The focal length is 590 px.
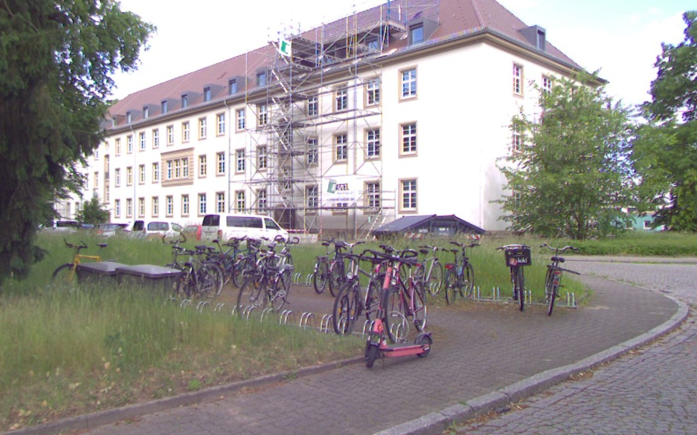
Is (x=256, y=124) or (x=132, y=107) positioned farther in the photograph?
(x=132, y=107)

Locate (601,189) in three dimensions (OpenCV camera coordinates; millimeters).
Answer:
(12020, -1331, 30066)

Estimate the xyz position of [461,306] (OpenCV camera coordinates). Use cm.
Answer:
(193, 149, 1064)

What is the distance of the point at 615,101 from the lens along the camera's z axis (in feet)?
108

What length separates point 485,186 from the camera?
3493 cm

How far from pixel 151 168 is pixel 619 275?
51349mm

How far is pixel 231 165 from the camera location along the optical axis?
51093 mm

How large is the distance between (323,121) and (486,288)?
31.7m

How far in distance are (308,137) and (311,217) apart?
19.2ft

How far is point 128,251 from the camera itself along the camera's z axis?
17.1 meters

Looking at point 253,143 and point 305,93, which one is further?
point 253,143

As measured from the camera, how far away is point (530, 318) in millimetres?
9555

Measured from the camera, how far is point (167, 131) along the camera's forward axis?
192 ft

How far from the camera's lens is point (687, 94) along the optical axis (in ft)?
144

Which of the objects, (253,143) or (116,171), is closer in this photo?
(253,143)

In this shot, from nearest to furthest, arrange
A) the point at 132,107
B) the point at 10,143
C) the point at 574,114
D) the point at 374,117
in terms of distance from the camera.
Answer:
the point at 10,143, the point at 574,114, the point at 374,117, the point at 132,107

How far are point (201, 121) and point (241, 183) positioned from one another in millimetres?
8808

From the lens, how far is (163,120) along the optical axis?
58.7 m

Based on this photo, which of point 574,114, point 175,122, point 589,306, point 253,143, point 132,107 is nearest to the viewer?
point 589,306

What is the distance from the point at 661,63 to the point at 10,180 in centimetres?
4750

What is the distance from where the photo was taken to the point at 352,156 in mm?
41637

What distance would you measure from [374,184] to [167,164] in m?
27.3

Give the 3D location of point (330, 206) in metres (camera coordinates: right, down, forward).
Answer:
(-1.25, -0.74, 38.95)
